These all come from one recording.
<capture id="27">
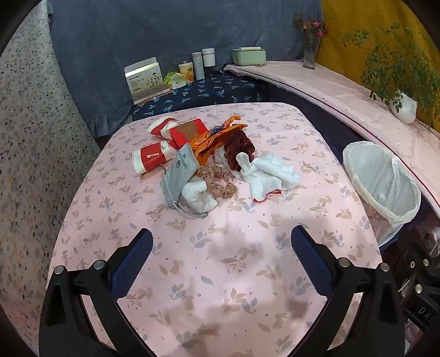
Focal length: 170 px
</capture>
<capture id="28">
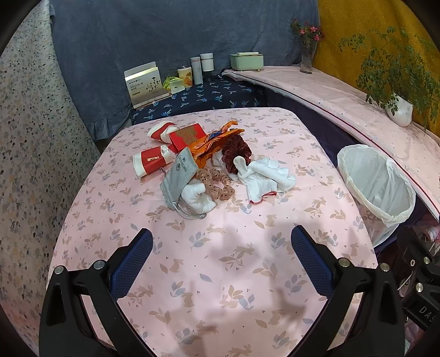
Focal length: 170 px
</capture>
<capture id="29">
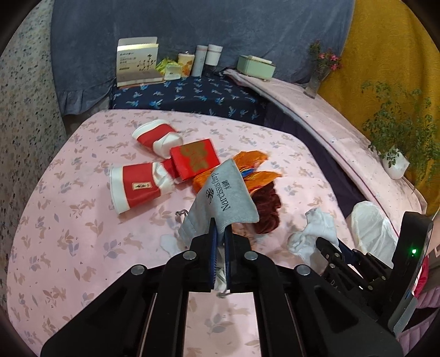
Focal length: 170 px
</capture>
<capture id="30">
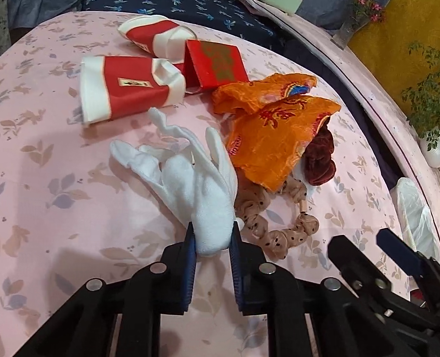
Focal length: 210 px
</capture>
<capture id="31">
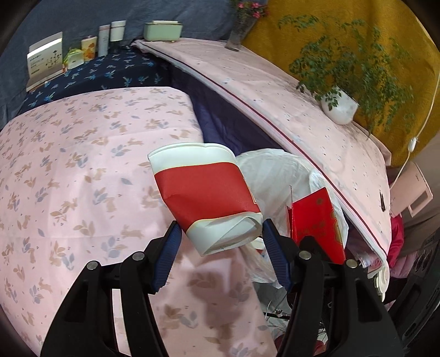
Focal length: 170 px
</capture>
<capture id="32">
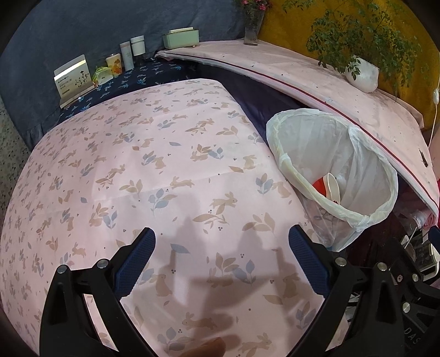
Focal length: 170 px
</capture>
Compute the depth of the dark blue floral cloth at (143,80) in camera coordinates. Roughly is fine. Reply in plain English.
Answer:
Estimated at 59 centimetres.
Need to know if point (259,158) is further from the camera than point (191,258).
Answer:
Yes.
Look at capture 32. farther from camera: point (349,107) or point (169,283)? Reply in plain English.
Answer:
Point (349,107) lies farther out.
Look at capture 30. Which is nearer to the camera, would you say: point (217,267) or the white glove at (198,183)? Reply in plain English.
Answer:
The white glove at (198,183), by the look of it.
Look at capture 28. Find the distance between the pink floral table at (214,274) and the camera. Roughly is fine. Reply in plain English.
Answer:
Its depth is about 21 centimetres.
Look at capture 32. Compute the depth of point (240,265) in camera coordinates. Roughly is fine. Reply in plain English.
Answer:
That's 15 centimetres.
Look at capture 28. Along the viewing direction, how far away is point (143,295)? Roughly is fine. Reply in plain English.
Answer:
That's 19 centimetres.
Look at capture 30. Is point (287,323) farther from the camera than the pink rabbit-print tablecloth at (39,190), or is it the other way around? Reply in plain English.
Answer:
The pink rabbit-print tablecloth at (39,190) is further away.
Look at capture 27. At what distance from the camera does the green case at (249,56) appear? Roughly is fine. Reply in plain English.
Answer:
Maybe 82 centimetres.
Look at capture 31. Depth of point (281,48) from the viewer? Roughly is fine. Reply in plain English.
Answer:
Roughly 78 centimetres from the viewpoint.
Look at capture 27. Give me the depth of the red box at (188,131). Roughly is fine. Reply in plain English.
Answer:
38 centimetres, roughly.
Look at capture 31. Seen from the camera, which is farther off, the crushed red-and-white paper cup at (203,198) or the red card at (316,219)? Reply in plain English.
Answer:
The red card, by depth.
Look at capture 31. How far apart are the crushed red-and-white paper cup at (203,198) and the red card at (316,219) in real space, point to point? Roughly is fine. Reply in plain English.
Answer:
~11 centimetres
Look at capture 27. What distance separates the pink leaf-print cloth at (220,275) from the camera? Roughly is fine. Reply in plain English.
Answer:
The pink leaf-print cloth at (220,275) sits about 20 centimetres away.
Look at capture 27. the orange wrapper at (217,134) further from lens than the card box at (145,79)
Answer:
No.
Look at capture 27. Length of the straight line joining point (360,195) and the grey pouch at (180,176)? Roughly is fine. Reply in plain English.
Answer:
35 centimetres or so.
